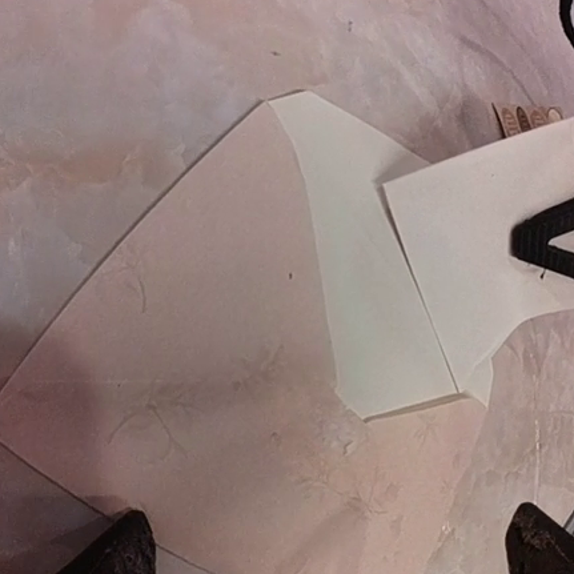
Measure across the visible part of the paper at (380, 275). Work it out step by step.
Physical size ≈ 10.6 cm
Endpoints: (343, 112), (411, 405)
Size in pixels = √((411 - 343)² + (405 - 112)²) = 301 px
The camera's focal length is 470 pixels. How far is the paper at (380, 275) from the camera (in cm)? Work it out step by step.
Distance from the camera = focal length × physical size / size in pixels = 470 × 10.6 / 301 = 16.6 cm
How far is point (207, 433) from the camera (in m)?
0.111
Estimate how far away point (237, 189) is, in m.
0.122
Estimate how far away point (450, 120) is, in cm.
20.4
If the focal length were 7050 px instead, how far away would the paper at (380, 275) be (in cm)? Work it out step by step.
Distance from the camera = focal length × physical size / size in pixels = 7050 × 10.6 / 301 = 248.3 cm
